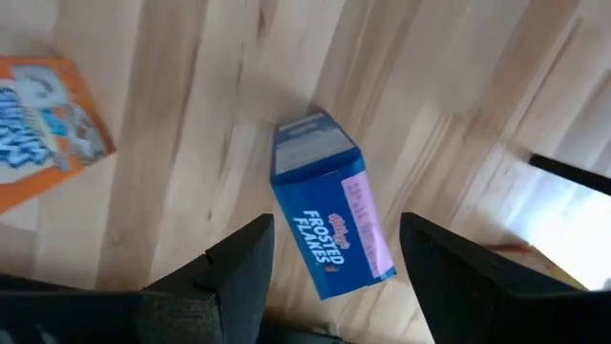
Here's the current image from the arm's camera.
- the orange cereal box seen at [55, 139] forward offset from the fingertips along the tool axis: 8.4 cm.
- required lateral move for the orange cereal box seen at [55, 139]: Left.
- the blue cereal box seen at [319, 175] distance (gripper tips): 2.9 cm.
